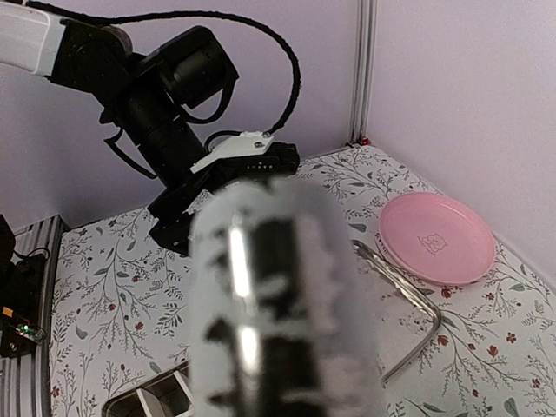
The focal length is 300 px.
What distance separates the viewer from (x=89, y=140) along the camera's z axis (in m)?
0.468

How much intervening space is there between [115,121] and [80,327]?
0.914 feet

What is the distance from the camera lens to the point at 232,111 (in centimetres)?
56.6

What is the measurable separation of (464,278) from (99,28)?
509mm

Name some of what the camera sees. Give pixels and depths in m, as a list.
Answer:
- pink plate (437, 236): 0.425 m

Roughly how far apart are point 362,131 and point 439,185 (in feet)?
0.829

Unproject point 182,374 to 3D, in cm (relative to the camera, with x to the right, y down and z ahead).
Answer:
(-9.2, 16.0, 24.0)

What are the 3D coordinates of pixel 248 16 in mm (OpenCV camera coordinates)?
(-57, -347, 465)

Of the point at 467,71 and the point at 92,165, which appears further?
the point at 92,165

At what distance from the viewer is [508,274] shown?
1.170 ft

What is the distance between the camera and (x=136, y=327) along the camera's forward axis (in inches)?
12.83

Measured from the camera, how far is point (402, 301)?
0.346m

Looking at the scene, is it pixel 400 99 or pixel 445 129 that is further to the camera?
pixel 400 99

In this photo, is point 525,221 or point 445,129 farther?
point 445,129

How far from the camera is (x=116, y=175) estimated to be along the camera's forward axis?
53.1cm

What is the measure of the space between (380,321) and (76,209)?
0.602 meters

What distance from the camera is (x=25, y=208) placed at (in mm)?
463

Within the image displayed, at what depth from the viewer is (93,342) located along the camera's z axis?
303mm
